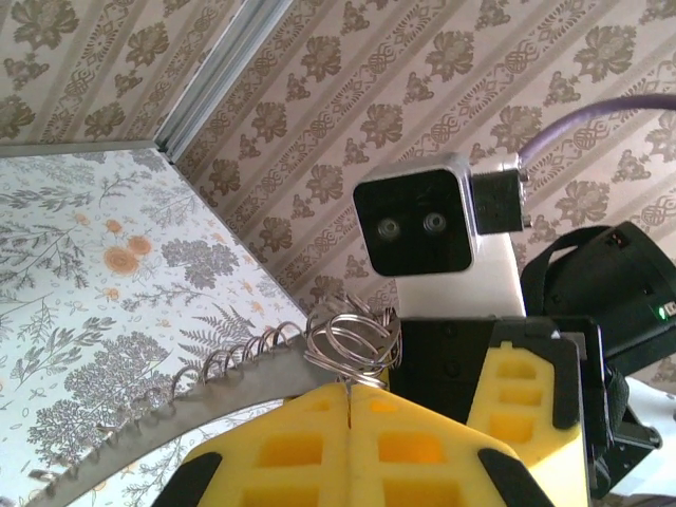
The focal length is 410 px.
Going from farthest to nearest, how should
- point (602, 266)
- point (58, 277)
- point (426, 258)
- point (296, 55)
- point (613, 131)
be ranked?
point (296, 55), point (613, 131), point (58, 277), point (602, 266), point (426, 258)

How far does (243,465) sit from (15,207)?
0.517 m

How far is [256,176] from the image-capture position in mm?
732

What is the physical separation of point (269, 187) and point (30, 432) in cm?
49.4

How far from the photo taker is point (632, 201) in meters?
0.560

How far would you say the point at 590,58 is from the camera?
1.740 ft

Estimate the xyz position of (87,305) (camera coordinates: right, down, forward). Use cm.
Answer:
(-26.8, 5.4, 42.9)

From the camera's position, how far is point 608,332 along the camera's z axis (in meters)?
0.196

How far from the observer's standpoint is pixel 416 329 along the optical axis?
0.538 feet

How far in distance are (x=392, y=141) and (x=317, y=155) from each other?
0.420ft

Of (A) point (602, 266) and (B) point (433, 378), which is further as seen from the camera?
(A) point (602, 266)

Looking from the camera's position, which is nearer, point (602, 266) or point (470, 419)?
point (470, 419)

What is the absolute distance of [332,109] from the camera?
65.5 cm

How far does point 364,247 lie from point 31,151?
48.5 centimetres

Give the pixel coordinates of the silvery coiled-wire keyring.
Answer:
(353, 340)

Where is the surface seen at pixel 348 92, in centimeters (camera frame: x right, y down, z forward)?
(1.0, -25.2, 64.0)

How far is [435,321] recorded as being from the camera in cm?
16.1

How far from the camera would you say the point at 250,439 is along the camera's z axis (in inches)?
2.69
